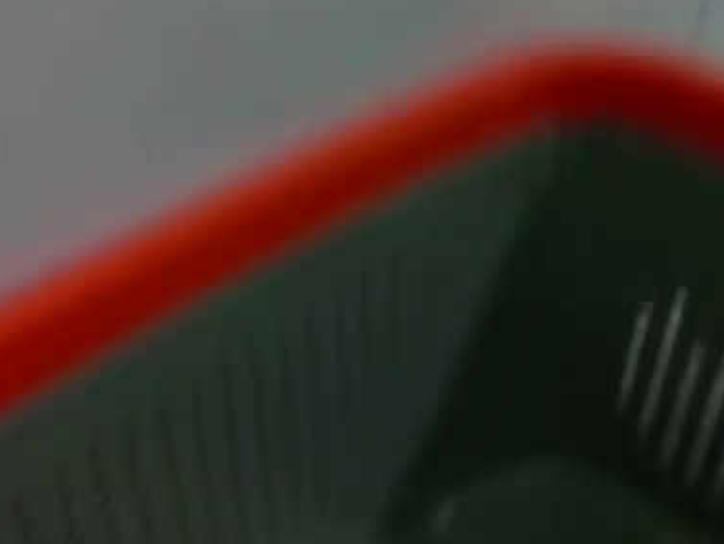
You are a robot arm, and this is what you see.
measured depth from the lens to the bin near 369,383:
369 mm.
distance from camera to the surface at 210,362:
305 mm.
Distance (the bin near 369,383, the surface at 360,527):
81 mm.
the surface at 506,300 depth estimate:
395 mm.
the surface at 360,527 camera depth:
426 mm.
